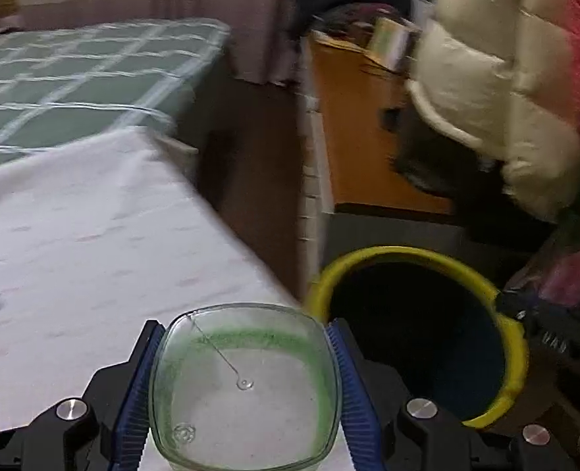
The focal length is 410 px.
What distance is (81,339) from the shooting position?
10.54 inches

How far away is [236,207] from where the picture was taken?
5.900ft

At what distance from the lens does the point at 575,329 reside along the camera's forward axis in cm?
19.3

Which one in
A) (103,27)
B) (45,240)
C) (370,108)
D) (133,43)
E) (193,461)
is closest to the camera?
(193,461)

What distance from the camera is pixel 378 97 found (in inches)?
50.13

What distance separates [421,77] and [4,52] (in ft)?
7.01

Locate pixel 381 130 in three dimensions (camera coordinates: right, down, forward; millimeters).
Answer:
(252, -281, 1053)

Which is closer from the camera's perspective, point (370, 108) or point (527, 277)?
point (527, 277)

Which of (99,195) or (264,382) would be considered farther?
(99,195)

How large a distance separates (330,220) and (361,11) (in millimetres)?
1627

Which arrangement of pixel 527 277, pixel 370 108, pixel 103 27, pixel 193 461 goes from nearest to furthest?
pixel 193 461 < pixel 527 277 < pixel 370 108 < pixel 103 27

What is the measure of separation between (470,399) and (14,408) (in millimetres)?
452

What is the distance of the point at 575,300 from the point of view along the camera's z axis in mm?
378

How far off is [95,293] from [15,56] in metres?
1.95

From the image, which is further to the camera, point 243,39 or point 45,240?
point 243,39

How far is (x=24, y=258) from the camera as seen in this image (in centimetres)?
31.7

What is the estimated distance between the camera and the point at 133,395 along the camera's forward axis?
0.08 m

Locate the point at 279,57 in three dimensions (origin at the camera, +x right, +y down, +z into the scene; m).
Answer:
(-0.052, -1.310, 2.789)

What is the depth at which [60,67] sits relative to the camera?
1.33 m

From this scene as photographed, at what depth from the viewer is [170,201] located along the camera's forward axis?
408mm

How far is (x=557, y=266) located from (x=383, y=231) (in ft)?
1.32

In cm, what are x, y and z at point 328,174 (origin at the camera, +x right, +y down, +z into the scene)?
(8.3, -13.1, 86.6)

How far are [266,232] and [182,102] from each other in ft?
2.26
